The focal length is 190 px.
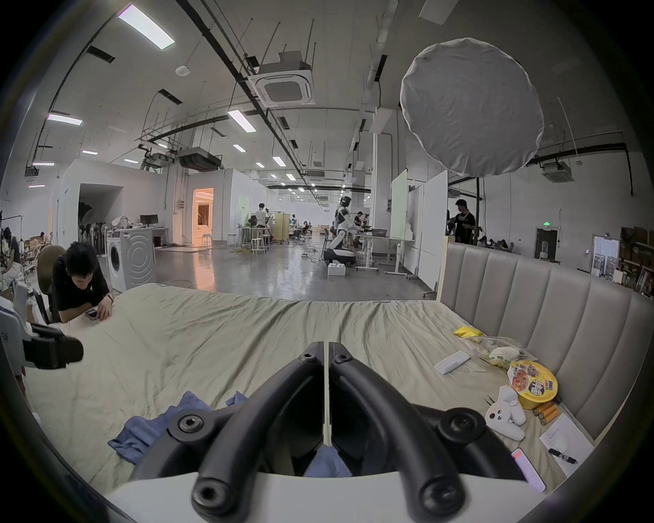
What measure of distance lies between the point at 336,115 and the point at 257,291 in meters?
6.100

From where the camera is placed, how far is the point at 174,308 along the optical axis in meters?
0.720

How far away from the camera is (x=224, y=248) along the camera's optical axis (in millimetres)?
5931

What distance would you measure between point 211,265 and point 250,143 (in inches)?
205.58

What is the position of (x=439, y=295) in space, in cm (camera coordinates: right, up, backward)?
(66.1, -19.7, -100.2)

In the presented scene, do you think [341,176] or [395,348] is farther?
[341,176]

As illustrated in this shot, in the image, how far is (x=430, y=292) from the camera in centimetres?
249.8

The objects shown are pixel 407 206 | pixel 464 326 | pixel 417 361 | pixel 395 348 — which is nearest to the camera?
pixel 417 361

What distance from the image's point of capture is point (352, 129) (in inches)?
224.58

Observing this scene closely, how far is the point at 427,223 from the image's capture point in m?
2.922

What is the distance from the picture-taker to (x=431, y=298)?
95.58 inches

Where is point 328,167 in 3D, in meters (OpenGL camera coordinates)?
(0.041, 3.826, -7.275)

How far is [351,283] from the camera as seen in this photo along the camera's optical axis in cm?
312.0

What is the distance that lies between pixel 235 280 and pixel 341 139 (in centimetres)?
618.5

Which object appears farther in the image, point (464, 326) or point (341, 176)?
point (341, 176)

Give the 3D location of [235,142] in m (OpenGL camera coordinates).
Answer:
(-3.591, 4.675, -6.070)

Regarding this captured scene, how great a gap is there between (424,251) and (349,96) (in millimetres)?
4824

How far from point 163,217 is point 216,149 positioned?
3290mm

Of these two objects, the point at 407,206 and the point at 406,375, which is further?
the point at 407,206

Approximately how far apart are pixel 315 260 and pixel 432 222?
2.916 metres

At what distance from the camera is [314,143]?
6.627 meters

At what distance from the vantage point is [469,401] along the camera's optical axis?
315 millimetres

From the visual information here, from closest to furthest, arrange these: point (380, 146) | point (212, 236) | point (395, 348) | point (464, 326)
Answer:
1. point (395, 348)
2. point (464, 326)
3. point (380, 146)
4. point (212, 236)
